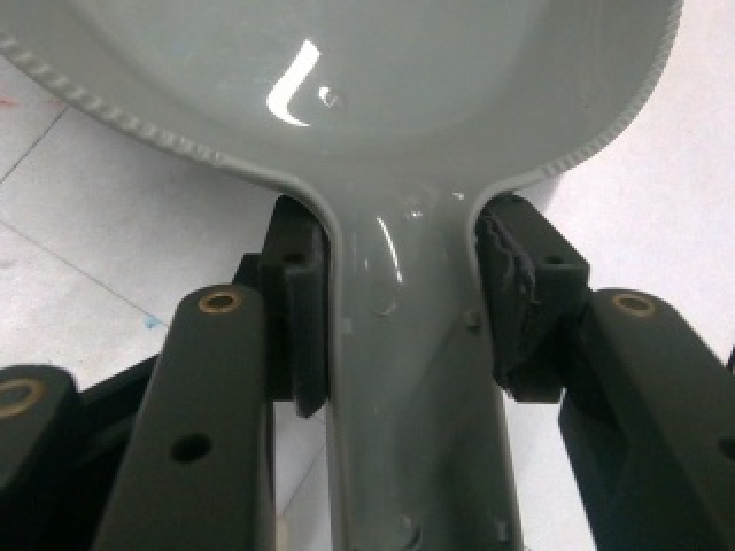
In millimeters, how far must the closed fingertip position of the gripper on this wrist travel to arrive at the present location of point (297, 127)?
38

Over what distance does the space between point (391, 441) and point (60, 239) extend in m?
0.08

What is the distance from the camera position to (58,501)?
0.193 feet

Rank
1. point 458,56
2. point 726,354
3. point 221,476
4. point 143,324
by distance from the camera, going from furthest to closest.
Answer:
point 726,354 > point 458,56 > point 143,324 > point 221,476

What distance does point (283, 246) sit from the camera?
0.279ft

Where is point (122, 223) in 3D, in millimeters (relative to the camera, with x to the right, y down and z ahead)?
(-55, -12, 112)

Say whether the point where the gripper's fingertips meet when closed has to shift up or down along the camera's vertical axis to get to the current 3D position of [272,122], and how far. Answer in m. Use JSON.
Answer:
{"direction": "up", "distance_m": 0.030}

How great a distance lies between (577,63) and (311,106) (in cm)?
6.9

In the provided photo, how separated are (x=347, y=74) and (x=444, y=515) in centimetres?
9.9

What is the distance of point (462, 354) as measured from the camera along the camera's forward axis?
8.9cm

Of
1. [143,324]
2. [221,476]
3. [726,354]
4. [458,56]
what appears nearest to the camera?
[221,476]

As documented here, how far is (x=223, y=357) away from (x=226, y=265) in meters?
0.06

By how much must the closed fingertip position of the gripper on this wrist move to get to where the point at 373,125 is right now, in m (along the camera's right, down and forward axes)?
(-0.003, -0.033, 0.016)

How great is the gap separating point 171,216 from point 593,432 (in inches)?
3.81

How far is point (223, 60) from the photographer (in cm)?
11.1

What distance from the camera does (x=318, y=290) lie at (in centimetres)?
8.2

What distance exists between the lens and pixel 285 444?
0.12 meters

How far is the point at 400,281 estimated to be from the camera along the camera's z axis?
93mm

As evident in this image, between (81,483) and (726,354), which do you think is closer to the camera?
(81,483)

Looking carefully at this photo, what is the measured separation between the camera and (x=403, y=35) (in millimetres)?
129

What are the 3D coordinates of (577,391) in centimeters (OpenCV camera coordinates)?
(3.3, 1.8, 7.9)

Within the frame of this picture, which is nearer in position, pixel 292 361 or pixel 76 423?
pixel 76 423

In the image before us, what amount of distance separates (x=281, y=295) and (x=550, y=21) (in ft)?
0.37

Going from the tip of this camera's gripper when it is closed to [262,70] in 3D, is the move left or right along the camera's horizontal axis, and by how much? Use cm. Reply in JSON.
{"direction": "left", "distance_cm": 2.8}

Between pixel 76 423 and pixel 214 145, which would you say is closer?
pixel 76 423

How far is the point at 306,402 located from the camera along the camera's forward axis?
0.09 metres

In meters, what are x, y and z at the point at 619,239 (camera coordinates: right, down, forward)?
(0.079, -0.011, 0.156)
